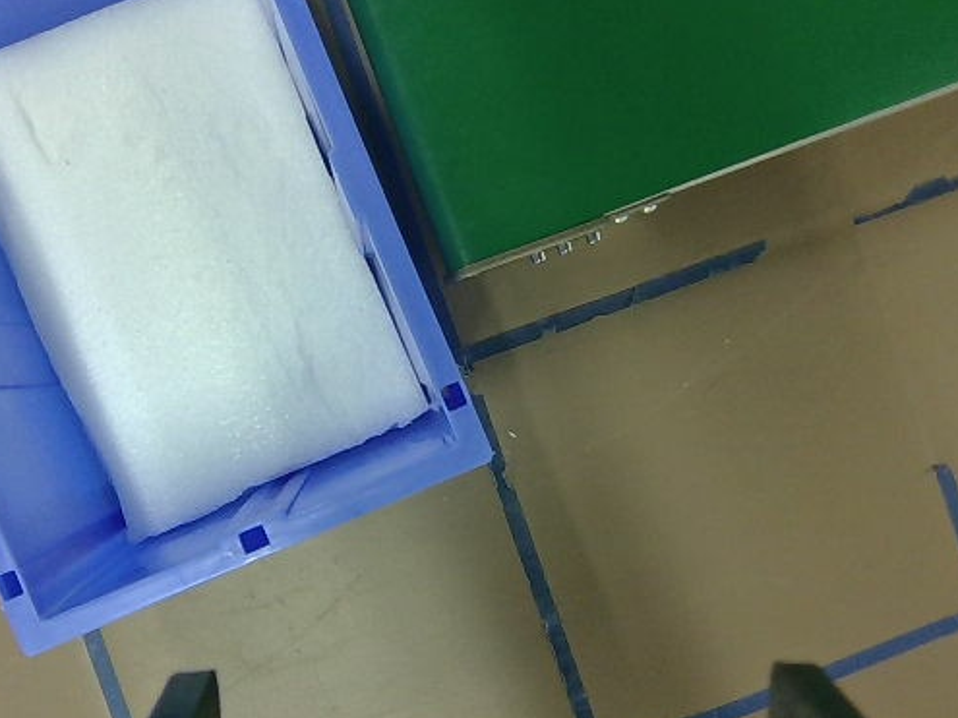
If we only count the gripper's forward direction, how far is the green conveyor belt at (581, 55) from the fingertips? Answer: 11.1 in ahead.
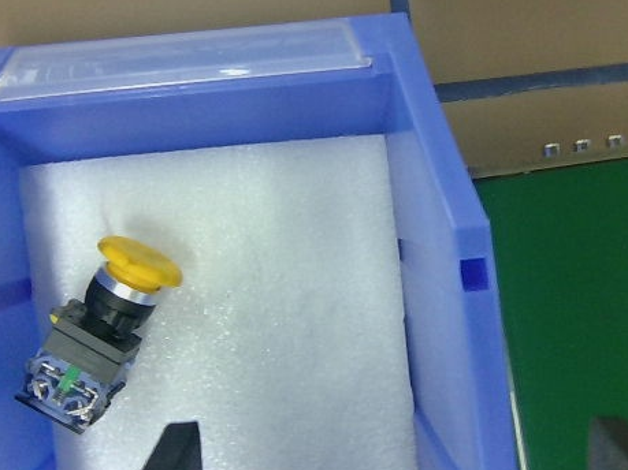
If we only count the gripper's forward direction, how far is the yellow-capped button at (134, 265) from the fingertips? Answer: 4.2 in ahead.
